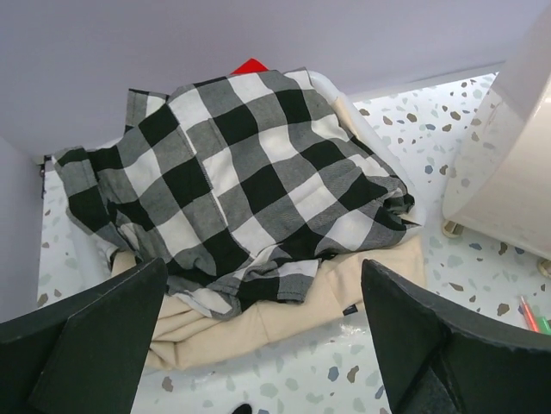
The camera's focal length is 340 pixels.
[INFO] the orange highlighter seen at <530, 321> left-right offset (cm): right by 30.5
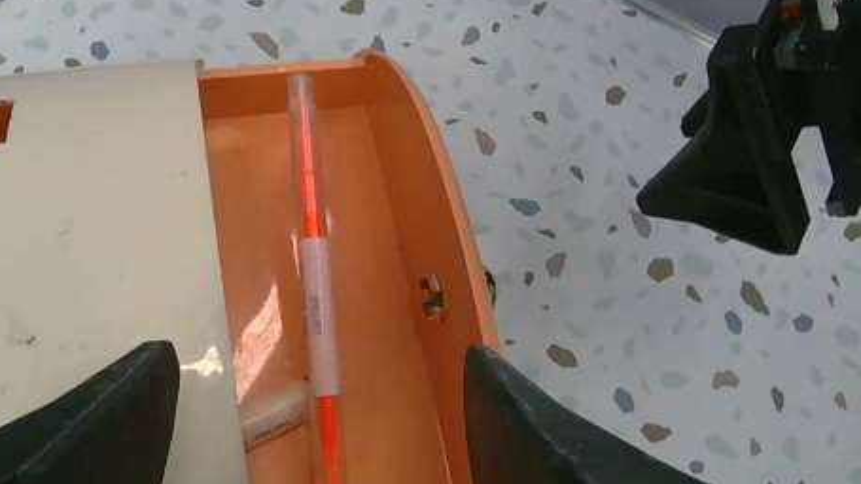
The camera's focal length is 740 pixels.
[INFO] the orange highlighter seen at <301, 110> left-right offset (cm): left by 1.1
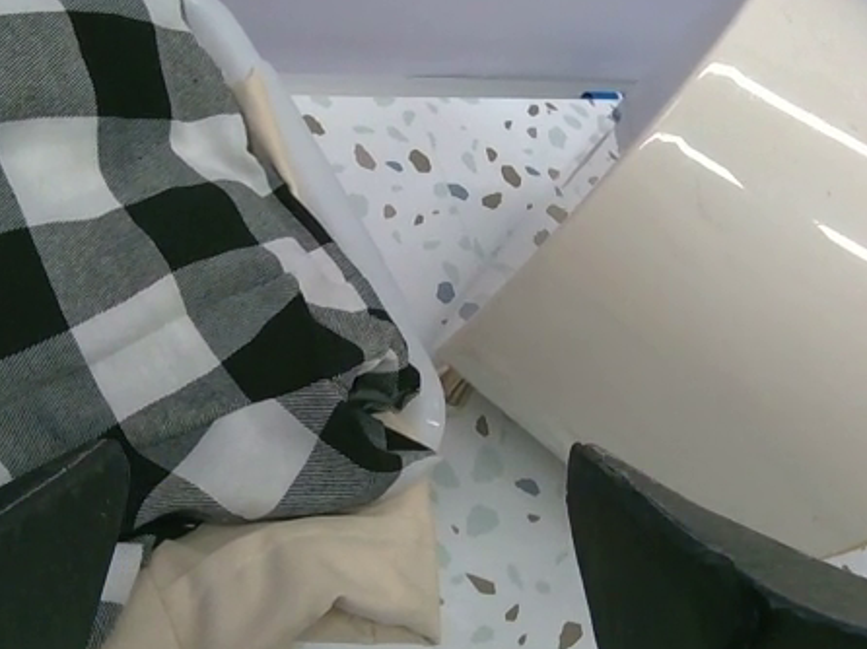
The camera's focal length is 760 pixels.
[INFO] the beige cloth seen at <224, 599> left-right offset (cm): left by 4.0
